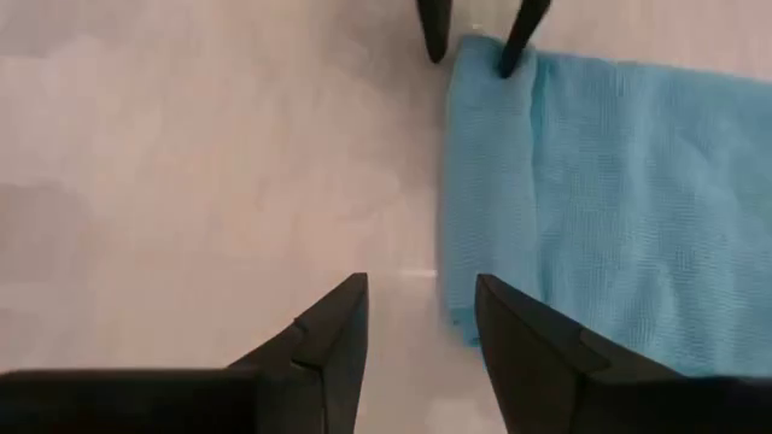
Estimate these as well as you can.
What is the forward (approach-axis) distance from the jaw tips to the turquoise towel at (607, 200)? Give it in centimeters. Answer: 8.6 cm
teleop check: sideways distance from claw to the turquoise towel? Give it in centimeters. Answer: right: 9.7 cm
